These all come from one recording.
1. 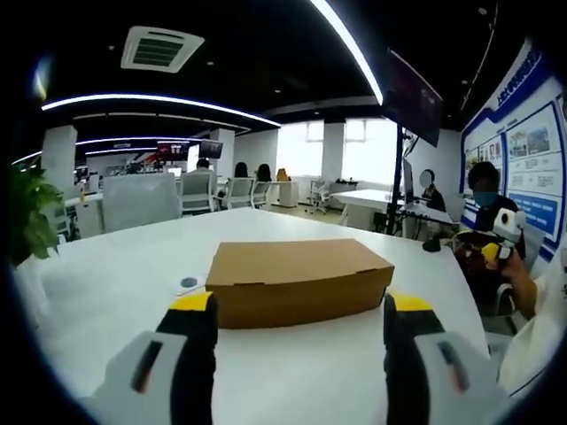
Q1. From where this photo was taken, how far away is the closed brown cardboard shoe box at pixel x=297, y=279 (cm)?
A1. About 25 centimeters.

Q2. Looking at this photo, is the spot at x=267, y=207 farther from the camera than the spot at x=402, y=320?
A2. Yes.

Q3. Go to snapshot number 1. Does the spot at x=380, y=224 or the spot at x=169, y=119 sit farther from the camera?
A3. The spot at x=169, y=119.

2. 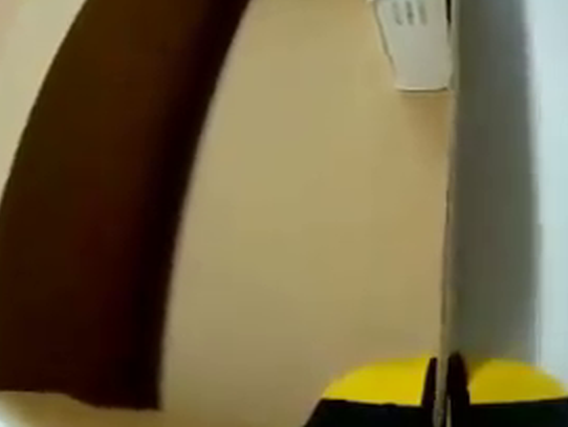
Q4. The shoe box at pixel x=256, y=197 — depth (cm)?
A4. About 22 centimeters.

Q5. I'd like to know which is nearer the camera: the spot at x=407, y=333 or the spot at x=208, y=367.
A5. The spot at x=407, y=333.

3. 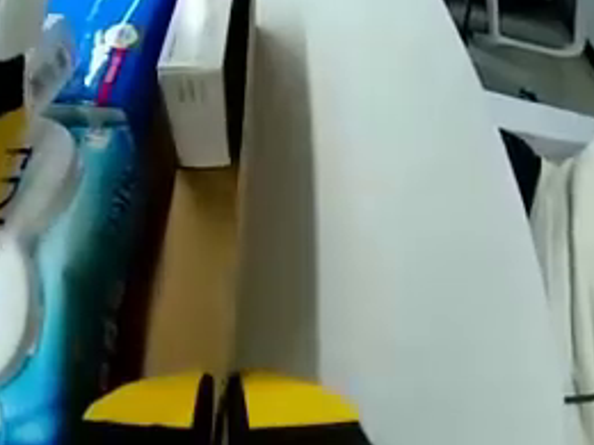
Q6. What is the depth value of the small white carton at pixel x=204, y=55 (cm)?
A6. About 19 centimeters.

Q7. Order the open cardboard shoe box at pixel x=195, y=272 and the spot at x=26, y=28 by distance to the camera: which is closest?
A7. The spot at x=26, y=28.

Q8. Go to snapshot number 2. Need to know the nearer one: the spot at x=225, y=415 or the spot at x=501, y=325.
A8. The spot at x=501, y=325.

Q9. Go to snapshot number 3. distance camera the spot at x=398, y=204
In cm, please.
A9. About 24 centimeters.

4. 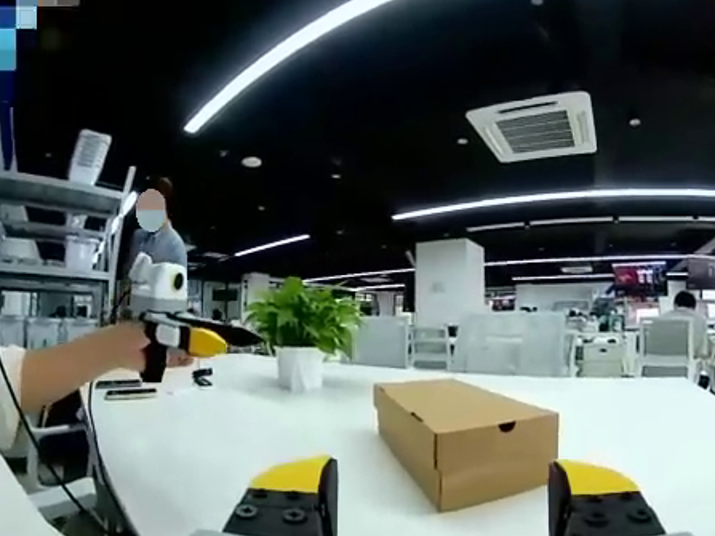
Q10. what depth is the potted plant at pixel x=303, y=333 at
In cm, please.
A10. About 95 centimeters.

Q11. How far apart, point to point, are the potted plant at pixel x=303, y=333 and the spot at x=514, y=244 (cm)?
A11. About 511 centimeters.

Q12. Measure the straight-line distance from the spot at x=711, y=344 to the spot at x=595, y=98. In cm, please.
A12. About 218 centimeters.

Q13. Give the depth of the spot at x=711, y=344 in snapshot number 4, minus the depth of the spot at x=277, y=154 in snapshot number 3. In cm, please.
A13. 120 centimeters.

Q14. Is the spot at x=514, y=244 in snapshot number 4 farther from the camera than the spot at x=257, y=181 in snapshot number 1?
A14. Yes.

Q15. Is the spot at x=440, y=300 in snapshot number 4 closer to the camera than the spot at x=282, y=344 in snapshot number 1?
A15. No.

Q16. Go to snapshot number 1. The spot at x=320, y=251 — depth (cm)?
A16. About 34 centimeters.

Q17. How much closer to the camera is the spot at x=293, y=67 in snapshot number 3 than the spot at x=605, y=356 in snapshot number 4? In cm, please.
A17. 220 centimeters.

